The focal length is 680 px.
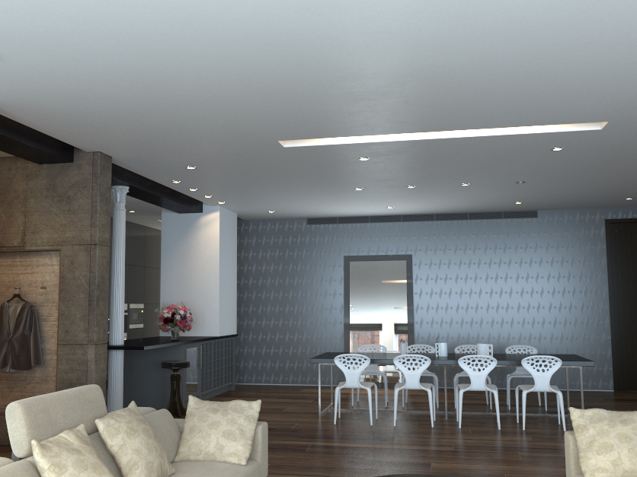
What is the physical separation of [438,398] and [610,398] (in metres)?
2.55

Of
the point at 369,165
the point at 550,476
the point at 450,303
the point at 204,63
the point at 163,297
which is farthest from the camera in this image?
the point at 450,303

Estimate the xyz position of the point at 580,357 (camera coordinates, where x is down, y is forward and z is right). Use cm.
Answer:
(149, 855, 328)

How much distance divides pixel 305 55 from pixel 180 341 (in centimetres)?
565

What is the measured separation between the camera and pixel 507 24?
154 inches

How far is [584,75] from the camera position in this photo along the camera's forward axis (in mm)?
4814

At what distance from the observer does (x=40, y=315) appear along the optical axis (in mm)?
6956

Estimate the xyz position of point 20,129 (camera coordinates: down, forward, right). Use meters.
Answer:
(-0.99, 6.06, -2.71)

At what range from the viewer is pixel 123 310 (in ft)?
27.0

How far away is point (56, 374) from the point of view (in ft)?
22.5

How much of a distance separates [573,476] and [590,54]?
2657mm

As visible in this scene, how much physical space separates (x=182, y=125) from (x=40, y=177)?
2040 millimetres

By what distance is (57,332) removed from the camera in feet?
22.3

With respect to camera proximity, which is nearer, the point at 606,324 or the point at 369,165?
the point at 369,165

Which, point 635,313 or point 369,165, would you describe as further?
point 635,313

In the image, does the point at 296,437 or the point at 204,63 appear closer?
the point at 204,63

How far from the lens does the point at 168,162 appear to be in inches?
294

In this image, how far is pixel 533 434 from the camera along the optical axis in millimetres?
7367

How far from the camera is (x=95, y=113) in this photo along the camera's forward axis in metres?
5.56

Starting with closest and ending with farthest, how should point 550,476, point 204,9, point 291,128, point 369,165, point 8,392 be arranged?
point 204,9 < point 550,476 < point 291,128 < point 8,392 < point 369,165

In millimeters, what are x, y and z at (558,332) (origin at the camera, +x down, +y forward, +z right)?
(1565, 11326, 3966)

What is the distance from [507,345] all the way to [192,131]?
7.38 meters

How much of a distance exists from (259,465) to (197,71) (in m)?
2.70
